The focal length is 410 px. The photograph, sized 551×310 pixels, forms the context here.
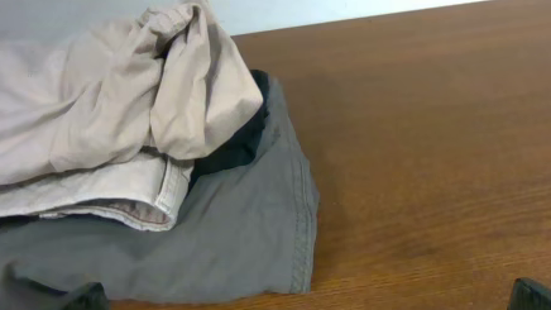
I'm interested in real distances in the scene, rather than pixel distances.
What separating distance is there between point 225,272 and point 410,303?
0.115 meters

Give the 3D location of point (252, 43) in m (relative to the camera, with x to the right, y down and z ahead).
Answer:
(-0.031, -0.154, 0.574)

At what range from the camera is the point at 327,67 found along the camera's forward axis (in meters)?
0.495

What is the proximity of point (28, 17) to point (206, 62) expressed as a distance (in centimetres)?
45.1

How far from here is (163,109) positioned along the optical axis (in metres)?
0.241

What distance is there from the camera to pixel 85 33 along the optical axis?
1.037 feet

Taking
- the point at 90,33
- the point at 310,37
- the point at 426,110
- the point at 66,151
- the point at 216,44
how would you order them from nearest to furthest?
the point at 66,151
the point at 216,44
the point at 90,33
the point at 426,110
the point at 310,37

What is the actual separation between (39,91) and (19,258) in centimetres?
12.0

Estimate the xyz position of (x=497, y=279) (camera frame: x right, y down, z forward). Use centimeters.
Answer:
(14.2, 8.0, 25.0)

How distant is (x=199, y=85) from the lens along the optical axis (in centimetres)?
24.9

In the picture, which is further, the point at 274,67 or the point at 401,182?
the point at 274,67

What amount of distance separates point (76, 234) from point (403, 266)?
202 millimetres

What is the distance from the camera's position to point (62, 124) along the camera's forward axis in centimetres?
24.7

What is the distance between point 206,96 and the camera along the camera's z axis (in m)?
0.254

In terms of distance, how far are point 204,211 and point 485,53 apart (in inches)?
15.67

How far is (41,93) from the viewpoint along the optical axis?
29.5 cm

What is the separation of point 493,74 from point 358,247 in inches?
11.12

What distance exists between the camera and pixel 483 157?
337 millimetres

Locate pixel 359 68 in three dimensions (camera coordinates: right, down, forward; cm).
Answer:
(10.0, -10.2, 48.2)

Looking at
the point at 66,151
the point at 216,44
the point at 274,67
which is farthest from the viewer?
the point at 274,67

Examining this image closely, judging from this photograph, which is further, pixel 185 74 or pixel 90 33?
pixel 90 33

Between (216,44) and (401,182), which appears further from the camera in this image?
(401,182)

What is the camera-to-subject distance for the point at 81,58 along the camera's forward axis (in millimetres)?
298
